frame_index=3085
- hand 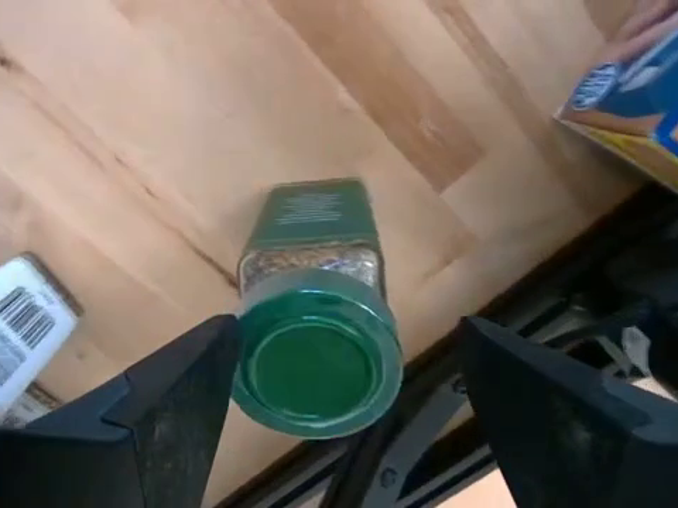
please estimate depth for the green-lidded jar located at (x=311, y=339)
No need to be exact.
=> 0.11 m.
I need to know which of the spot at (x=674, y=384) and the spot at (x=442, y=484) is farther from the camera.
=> The spot at (x=442, y=484).
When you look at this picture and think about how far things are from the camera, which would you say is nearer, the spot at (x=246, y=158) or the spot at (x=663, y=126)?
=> The spot at (x=663, y=126).
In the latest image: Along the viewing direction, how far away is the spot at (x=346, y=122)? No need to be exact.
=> 0.19 m.
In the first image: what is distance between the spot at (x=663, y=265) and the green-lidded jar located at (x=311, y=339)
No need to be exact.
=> 0.14 m.
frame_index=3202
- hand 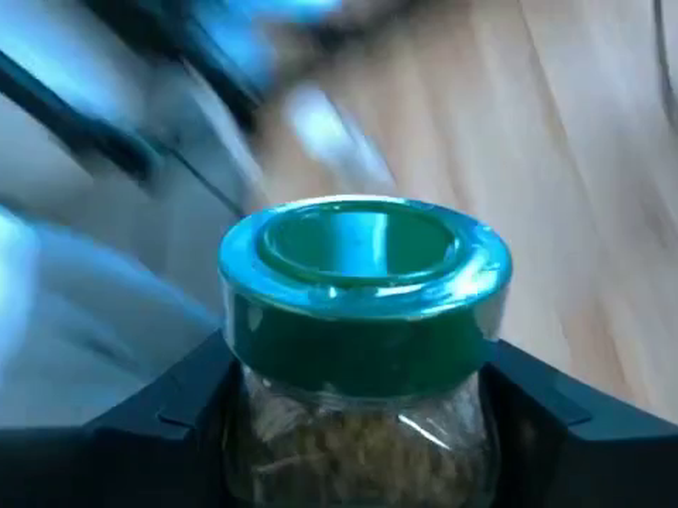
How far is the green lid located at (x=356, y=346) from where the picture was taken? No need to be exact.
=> 0.06 m.
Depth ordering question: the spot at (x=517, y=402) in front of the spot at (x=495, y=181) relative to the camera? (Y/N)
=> Y.
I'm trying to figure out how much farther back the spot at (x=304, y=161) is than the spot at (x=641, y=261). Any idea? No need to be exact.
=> 0.25 m.
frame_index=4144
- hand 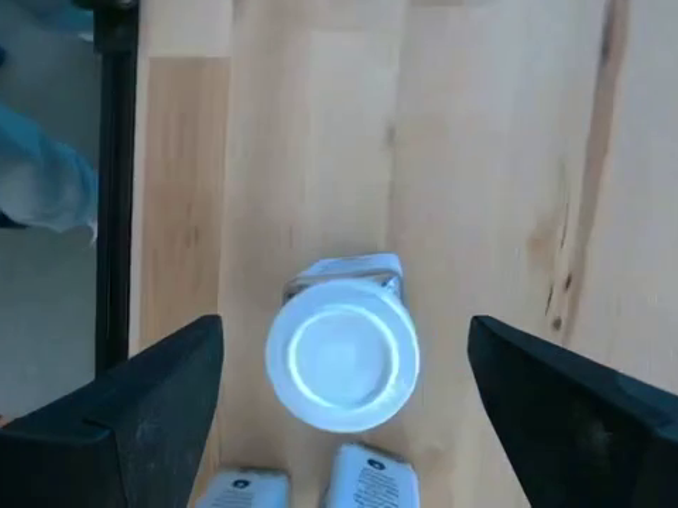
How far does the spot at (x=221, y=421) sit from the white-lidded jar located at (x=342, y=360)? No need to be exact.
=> 0.15 m.
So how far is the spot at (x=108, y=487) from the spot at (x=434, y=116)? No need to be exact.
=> 0.21 m.
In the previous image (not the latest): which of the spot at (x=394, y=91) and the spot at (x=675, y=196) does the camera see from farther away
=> The spot at (x=394, y=91).
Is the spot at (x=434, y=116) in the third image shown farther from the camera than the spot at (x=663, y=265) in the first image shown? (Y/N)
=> Y.
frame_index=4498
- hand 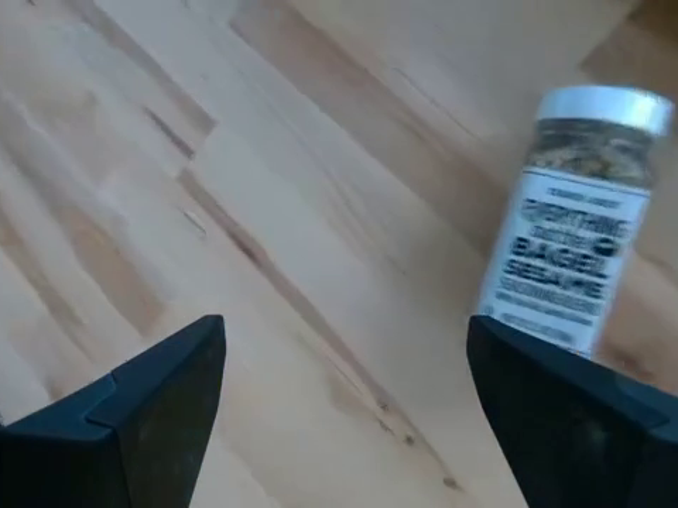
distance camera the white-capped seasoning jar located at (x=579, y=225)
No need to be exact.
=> 0.17 m.
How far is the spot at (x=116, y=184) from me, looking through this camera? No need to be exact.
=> 0.28 m.
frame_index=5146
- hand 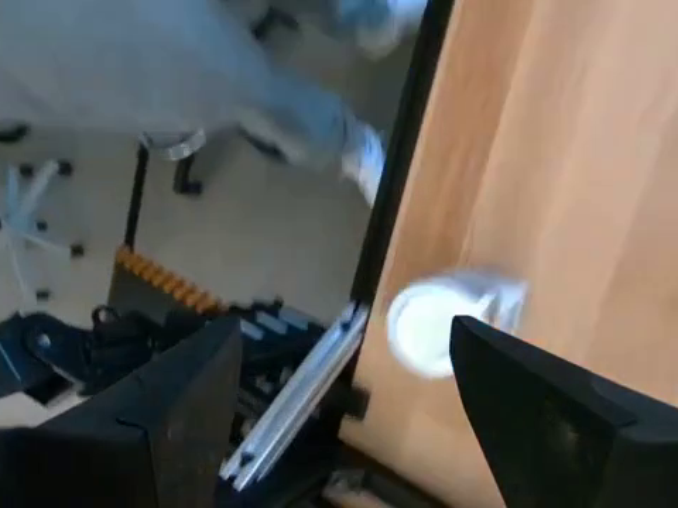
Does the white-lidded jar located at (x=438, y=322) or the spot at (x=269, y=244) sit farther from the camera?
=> The spot at (x=269, y=244).
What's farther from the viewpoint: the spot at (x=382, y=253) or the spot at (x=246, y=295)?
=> The spot at (x=246, y=295).
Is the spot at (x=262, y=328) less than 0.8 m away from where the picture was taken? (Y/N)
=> Y.
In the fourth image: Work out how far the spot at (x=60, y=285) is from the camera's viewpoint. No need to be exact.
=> 0.29 m.
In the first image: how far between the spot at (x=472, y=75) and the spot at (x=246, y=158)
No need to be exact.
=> 0.10 m.
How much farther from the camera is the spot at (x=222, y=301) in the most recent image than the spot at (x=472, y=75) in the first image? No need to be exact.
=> 1.24 m.
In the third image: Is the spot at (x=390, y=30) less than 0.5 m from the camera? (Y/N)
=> Y.
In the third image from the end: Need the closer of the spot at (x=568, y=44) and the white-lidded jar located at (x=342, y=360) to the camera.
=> The white-lidded jar located at (x=342, y=360).
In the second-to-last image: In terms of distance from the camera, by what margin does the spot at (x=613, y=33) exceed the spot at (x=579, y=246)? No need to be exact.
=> 0.03 m.
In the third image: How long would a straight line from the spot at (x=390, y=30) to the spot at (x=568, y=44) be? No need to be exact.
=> 0.08 m.
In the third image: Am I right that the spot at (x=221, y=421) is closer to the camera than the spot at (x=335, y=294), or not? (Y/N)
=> N.
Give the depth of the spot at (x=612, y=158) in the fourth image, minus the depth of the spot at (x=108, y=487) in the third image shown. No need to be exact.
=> 0.11 m.
